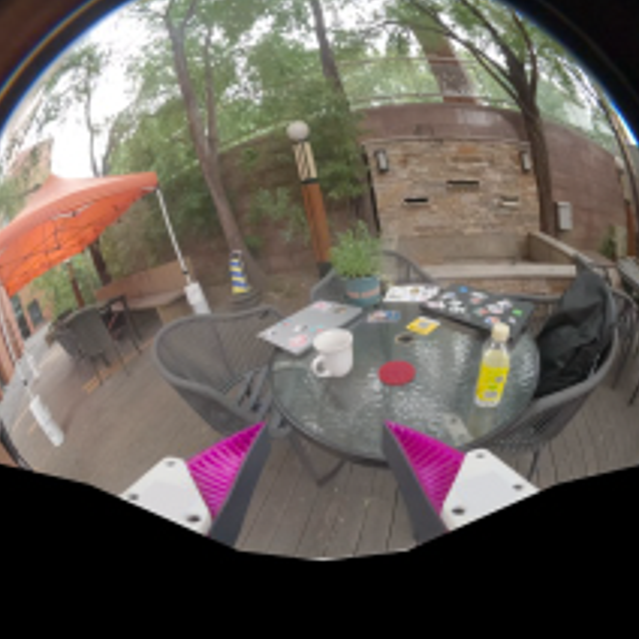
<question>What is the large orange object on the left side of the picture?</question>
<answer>A canopy tent</answer>
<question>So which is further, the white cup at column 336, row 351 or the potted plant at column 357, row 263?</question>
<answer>potted plant</answer>
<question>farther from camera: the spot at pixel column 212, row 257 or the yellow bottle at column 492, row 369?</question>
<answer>spot at pixel column 212, row 257</answer>
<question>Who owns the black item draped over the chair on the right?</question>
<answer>Can't tell from the photo</answer>
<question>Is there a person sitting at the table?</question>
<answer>No</answer>
